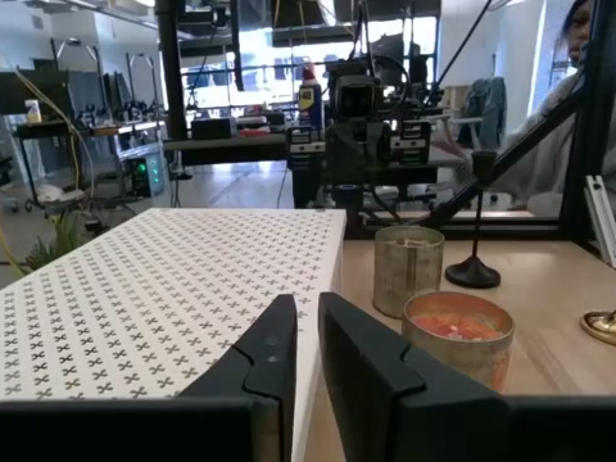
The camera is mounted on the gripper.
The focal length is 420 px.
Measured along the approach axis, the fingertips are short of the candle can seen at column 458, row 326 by 18.0 cm.
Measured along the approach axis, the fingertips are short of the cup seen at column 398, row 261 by 31.6 cm.
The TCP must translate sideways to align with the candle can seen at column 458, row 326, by 14.0 cm to the right.
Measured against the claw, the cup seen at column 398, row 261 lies right.
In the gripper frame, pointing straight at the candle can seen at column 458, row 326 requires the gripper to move down.
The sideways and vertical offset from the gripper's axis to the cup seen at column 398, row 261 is 13.4 cm to the right and 12.4 cm down.
